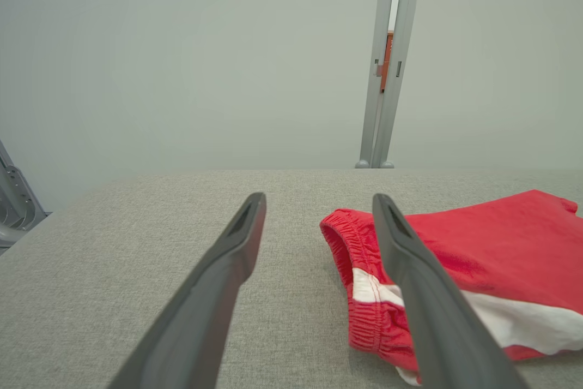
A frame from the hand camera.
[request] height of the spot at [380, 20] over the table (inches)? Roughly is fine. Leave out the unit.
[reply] 8
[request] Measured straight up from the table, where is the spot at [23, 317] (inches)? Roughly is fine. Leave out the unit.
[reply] 0
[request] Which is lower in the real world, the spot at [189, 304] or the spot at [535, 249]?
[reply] spot at [535, 249]
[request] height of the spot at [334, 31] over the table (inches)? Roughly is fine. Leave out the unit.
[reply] 7
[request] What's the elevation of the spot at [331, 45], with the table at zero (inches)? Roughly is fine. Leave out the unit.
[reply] 6
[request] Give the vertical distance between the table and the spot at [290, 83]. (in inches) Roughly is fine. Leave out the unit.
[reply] 3
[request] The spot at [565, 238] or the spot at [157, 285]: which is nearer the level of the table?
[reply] spot at [157, 285]
